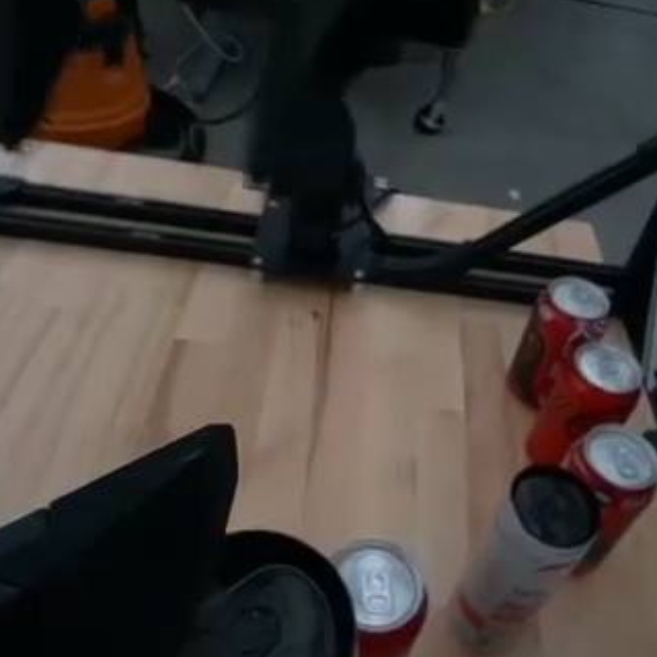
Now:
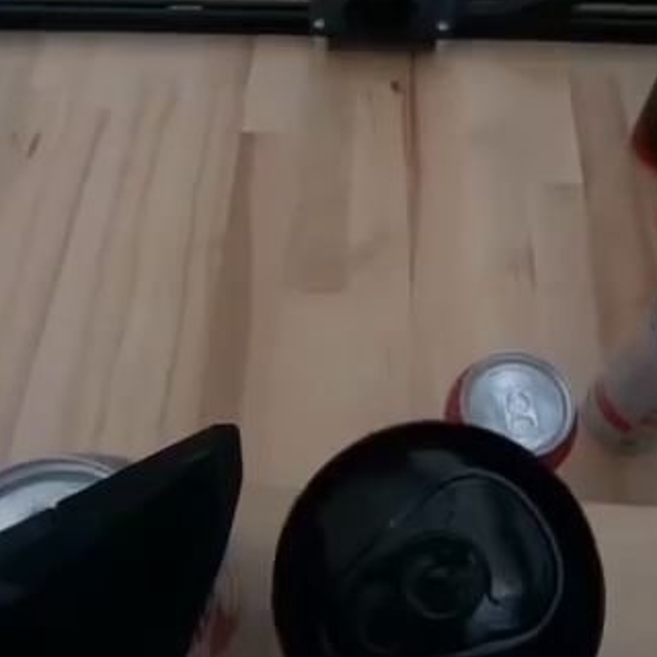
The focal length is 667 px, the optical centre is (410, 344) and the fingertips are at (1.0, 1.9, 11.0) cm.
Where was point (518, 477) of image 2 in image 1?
[314, 574]
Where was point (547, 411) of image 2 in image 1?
[400, 593]
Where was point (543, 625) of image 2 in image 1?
out of view
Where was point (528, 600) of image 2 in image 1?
[303, 651]
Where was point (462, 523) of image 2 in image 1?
[270, 599]
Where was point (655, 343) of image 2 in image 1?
[498, 543]
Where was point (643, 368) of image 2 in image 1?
[491, 566]
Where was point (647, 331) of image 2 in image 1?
[493, 532]
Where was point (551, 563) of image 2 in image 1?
[324, 630]
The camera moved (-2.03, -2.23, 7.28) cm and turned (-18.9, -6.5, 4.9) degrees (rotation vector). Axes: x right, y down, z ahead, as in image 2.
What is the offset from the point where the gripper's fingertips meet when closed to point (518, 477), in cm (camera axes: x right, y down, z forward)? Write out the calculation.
Match in image 1: (314, 574)
Lens distortion: small
Corrected for the turn = (314, 574) rotated by (18.9, 6.5, -4.9) degrees = (404, 348)
Shift in y = 348 - 477 = -129 px
Pixels from centre = 348 - 344 = 4 px
Depth = (focal length * move down - pixels from centre * move ahead) / shift = (667 * (-2.23) - 4 * 7.28) / (-129) = (-1487.41 - 29.12) / (-129) = -1516.53 / (-129) = 11.8 cm
Right of the camera = (x - centre x) * depth / focal length = (518 - 410) * 11.8 / 667 = 1.9 cm
Down from the camera = (y - centre y) * depth / focal length = (477 - 344) * 11.8 / 667 = 2.4 cm
Offset = (right, down, depth) - fingertips = (1.9, 2.4, 11.8) - (1.0, 1.9, 11.0) = (0.9, 0.5, 0.8) cm
Between the fingers? maybe
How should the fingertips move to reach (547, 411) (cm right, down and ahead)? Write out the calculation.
Match in image 1: (400, 593)
Lens distortion: small
Corrected for the turn = (400, 593) rotated by (18.9, 6.5, -4.9) degrees = (486, 360)
Shift in x = 486 - 547 = -61 px
Pixels from centre = 486 - 410 = 76 px
Depth = (focal length * move right - pixels from centre * move ahead) / shift = (667 * (-2.03) - 76 * 7.28) / (-61) = (-1354.01 - 553.28) / (-61) = -1907.29 / (-61) = 31.3 cm
Right of the camera = (x - centre x) * depth / focal length = (547 - 410) * 31.3 / 667 = 6.4 cm
Down from the camera = (y - centre y) * depth / focal length = (411 - 344) * 31.3 / 667 = 3.1 cm
Offset = (right, down, depth) - fingertips = (6.4, 3.1, 31.3) - (1.0, 1.9, 11.0) = (5.4, 1.2, 20.3) cm
Between the fingers? no
